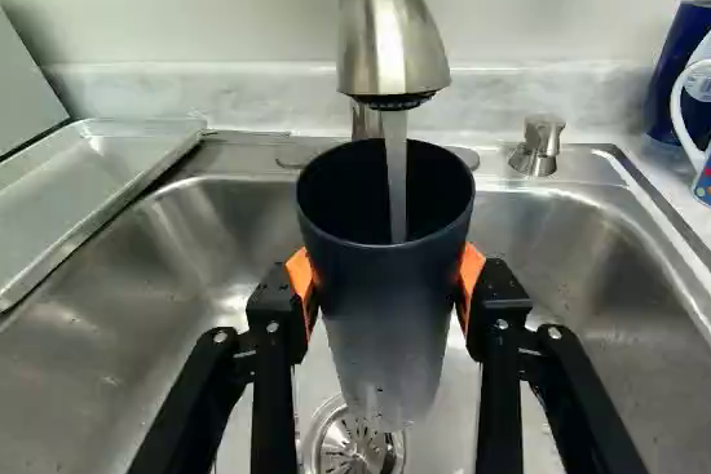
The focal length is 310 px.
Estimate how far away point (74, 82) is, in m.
0.474
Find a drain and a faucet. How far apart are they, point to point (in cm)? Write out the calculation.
Drain: pixel (348, 456), depth ≈ 34.4 cm
Faucet: pixel (534, 154), depth ≈ 36.5 cm
Difference in the image plane ≈ 40.4 cm
Depth difference = 36.5 - 34.4 = 2.1 cm
Total distance = sqrt(difference in the image plane^2 + depth difference^2) = sqrt(40.4^2 + 2.1^2) = 40.5 cm
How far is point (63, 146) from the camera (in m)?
0.451
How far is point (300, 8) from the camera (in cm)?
40.2
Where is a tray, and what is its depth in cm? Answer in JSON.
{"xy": [31, 208], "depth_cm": 35.6}
